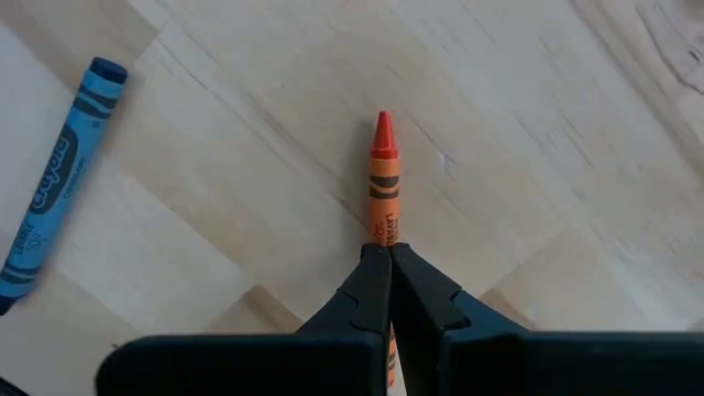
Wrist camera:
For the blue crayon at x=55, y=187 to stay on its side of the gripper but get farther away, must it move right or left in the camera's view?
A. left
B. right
A.
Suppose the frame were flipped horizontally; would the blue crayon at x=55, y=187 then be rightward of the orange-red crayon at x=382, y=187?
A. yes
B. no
A.
